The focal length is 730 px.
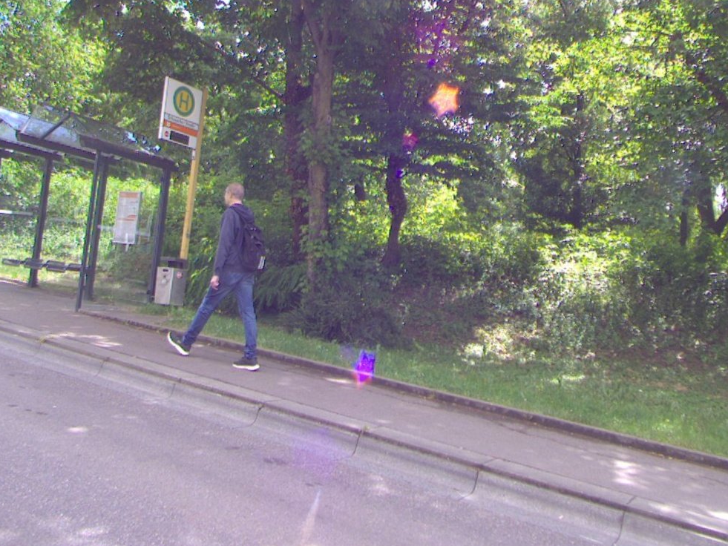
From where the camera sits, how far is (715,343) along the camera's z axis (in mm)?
11386

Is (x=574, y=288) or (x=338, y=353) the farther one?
(x=574, y=288)

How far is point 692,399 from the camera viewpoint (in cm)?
938

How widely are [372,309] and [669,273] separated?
6448 millimetres

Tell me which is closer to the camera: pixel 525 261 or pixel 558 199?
pixel 525 261

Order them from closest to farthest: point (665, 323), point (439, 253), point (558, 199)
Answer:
point (665, 323)
point (439, 253)
point (558, 199)

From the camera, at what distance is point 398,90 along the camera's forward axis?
13.7m

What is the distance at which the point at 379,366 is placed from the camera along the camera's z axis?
8399 millimetres

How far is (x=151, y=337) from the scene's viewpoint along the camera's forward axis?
913cm

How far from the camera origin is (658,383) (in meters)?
10.2

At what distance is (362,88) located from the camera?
1422 centimetres

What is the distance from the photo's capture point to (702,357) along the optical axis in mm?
10902

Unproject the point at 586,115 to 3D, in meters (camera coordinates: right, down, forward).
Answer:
(6.04, -4.10, 19.58)

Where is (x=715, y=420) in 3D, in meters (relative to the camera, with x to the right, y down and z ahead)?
(3.93, 1.58, 8.16)

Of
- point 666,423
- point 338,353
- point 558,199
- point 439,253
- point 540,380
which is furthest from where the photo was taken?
point 558,199

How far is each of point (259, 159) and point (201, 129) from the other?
422cm

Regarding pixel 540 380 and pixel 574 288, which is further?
pixel 574 288

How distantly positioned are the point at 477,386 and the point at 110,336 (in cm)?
435

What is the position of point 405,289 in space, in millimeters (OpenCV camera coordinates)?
(854, 312, 14668)

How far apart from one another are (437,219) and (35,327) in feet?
39.9

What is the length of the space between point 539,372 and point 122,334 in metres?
5.80

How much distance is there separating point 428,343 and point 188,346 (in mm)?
5214

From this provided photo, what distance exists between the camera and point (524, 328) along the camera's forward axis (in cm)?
1261
